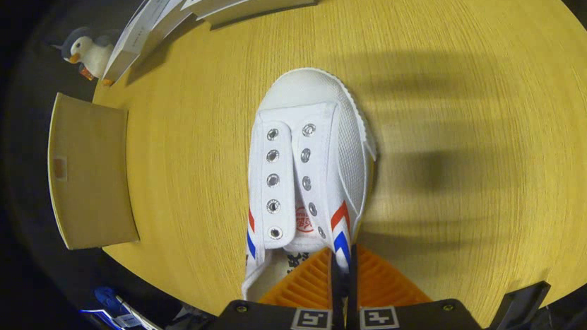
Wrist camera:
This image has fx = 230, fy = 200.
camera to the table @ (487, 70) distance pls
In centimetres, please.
That's 14 centimetres.
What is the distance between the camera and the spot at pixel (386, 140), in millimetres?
Approximately 183 millimetres.
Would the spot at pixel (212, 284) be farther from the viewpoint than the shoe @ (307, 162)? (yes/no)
Yes
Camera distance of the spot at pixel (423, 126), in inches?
About 7 inches from the camera.
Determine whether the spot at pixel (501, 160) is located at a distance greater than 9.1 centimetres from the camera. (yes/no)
Yes
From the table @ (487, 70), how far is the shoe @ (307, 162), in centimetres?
About 19 centimetres.
